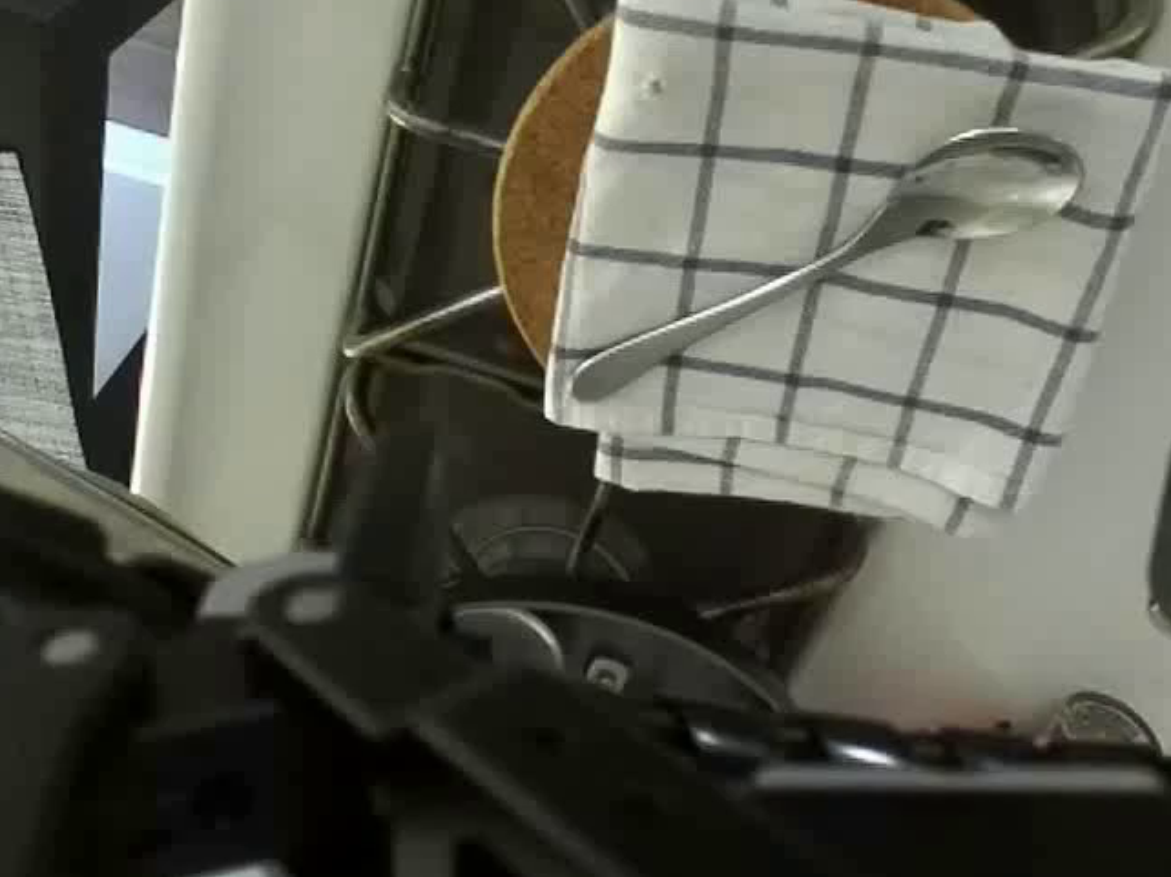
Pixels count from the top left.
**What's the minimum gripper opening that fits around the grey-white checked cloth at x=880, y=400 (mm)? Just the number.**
155

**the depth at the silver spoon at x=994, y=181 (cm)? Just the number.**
35.6

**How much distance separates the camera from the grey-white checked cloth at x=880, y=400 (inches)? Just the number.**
16.5

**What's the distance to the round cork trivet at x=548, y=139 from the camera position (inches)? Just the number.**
16.0

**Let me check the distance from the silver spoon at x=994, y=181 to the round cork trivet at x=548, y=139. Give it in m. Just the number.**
0.130

